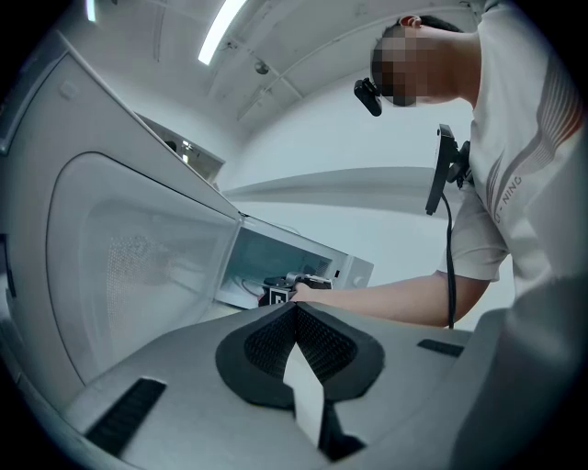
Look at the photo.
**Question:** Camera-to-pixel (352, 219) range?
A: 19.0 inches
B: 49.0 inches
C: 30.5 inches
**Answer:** C

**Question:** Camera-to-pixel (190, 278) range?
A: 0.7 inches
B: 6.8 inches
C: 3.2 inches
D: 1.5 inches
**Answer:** B

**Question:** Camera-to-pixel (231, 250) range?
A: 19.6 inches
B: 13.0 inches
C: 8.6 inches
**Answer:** B

